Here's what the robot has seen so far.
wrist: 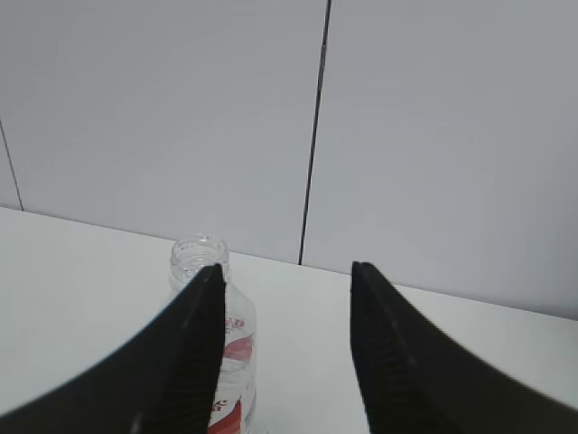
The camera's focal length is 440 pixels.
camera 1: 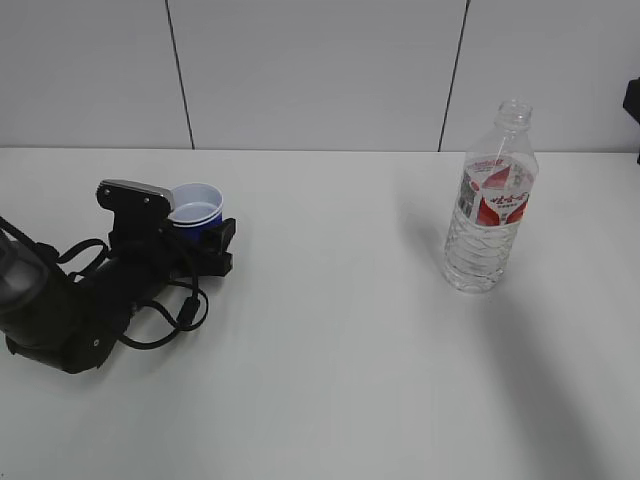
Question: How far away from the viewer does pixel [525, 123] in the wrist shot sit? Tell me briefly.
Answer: Roughly 16.4 in from the viewpoint.

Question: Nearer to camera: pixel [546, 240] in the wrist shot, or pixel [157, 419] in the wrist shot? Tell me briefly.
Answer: Pixel [157, 419] in the wrist shot, I think.

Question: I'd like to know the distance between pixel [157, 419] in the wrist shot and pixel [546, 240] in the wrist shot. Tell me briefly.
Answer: That's roughly 20.0 in.

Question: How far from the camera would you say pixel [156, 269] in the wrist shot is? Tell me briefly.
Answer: 20.9 in, roughly.

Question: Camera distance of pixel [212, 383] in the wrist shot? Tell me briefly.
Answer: The depth is 4.1 in.

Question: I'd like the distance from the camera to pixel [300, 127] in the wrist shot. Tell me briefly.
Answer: I'd estimate 18.1 in.

